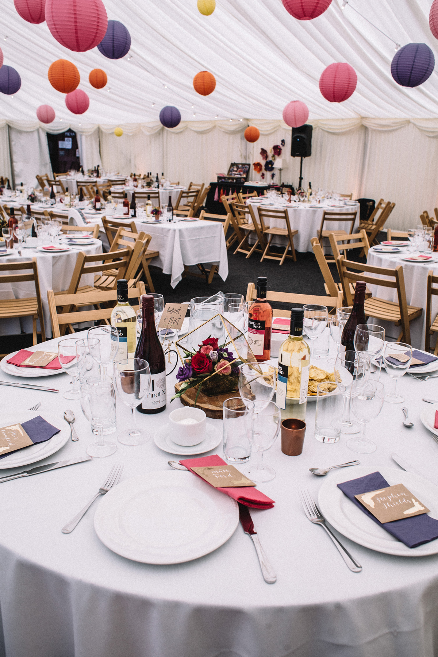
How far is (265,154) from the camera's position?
13.6 meters

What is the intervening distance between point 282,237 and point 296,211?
69cm

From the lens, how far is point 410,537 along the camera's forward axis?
832 mm

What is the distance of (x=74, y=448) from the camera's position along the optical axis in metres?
1.14

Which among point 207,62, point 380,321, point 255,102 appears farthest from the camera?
point 255,102

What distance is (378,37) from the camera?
6.35 m

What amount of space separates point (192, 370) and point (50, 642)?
727 millimetres

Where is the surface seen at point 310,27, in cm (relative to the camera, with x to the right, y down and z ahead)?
(131, -430, 626)

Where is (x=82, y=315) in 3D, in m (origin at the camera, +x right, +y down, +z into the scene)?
(-0.67, -0.06, 2.15)

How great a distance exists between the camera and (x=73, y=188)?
475 inches

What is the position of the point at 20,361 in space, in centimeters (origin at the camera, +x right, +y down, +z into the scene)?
(-73, 12, 162)

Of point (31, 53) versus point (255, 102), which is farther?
point (255, 102)

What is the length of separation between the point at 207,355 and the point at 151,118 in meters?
15.4

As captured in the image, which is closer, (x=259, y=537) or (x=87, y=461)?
(x=259, y=537)

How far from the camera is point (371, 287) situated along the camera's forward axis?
4.23 metres

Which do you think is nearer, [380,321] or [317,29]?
[380,321]

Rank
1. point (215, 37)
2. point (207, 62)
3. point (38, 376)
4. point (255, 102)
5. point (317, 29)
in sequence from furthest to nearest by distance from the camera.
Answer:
1. point (255, 102)
2. point (207, 62)
3. point (215, 37)
4. point (317, 29)
5. point (38, 376)

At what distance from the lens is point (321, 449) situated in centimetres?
115

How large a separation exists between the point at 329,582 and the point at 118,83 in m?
12.9

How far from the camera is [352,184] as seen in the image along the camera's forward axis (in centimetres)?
1237

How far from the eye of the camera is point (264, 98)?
35.8ft

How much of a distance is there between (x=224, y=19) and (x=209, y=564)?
8.02 meters

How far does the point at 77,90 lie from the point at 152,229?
594 centimetres
